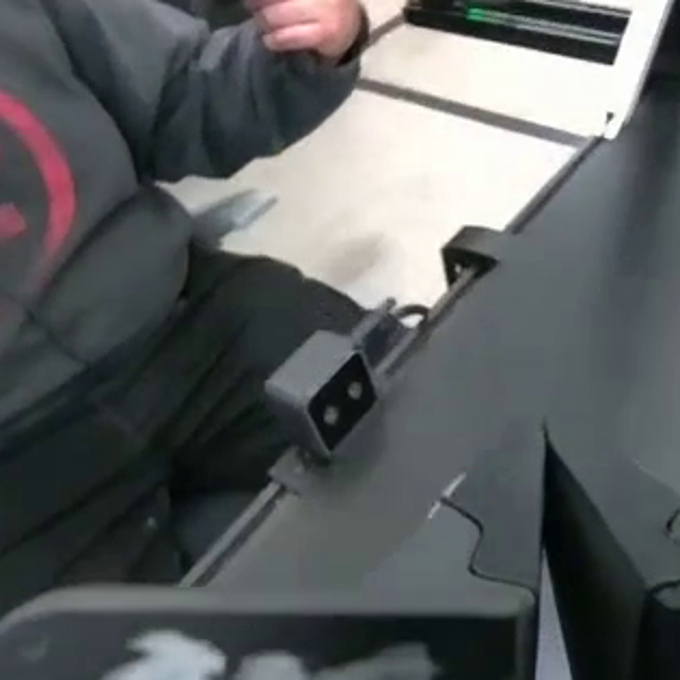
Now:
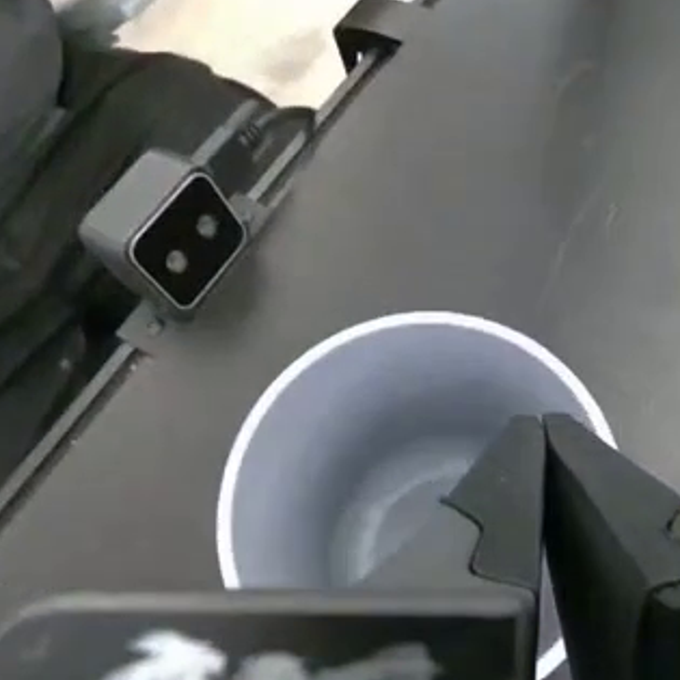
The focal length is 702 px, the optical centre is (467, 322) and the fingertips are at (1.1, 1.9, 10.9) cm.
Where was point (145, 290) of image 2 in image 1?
[301, 436]
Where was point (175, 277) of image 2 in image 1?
[328, 427]
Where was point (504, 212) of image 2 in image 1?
[580, 392]
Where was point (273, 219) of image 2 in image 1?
[395, 390]
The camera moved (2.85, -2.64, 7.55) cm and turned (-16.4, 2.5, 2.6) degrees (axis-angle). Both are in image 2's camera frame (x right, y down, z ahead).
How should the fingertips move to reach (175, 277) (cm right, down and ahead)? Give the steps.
Match in image 1: (328, 427)
Lens distortion: small
Without the rotation = (328, 427) rotated by (16.4, -2.5, -2.6) degrees = (296, 232)
Disparity in x = 296 - 175 = 121 px
Pixels from centre = 296 - 467 = -171 px
Depth = (focal length * move right - pixels from centre * move ahead) / disparity = (702 * 2.85 - (-171) * 7.55) / 121 = (2000.7 - (-1291.05)) / 121 = 3291.75 / 121 = 27.2 cm
Right of the camera = (x - centre x) * depth / focal length = (175 - 467) * 27.2 / 702 = -11.3 cm
Down from the camera = (y - centre y) * depth / focal length = (277 - 322) * 27.2 / 702 = -1.7 cm
Offset = (right, down, depth) - fingertips = (-11.3, -1.7, 27.2) - (1.1, 1.9, 10.9) = (-12.4, -3.6, 16.3) cm
Would closing now pinch that exact spot? no
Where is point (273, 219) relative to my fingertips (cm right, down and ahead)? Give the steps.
Match in image 1: (395, 390)
Lens distortion: small
Without the rotation = (395, 390) rotated by (16.4, -2.5, -2.6) degrees = (361, 191)
Disparity in x = 361 - 273 = 88 px
Pixels from centre = 361 - 467 = -106 px
Depth = (focal length * move right - pixels from centre * move ahead) / disparity = (702 * 2.85 - (-106) * 7.55) / 88 = (2000.7 - (-800.3)) / 88 = 2801 / 88 = 31.8 cm
Right of the camera = (x - centre x) * depth / focal length = (273 - 467) * 31.8 / 702 = -8.8 cm
Down from the camera = (y - centre y) * depth / focal length = (219 - 322) * 31.8 / 702 = -4.7 cm
Offset = (right, down, depth) - fingertips = (-8.8, -4.7, 31.8) - (1.1, 1.9, 10.9) = (-9.9, -6.6, 20.9) cm
Would closing now pinch that exact spot? no
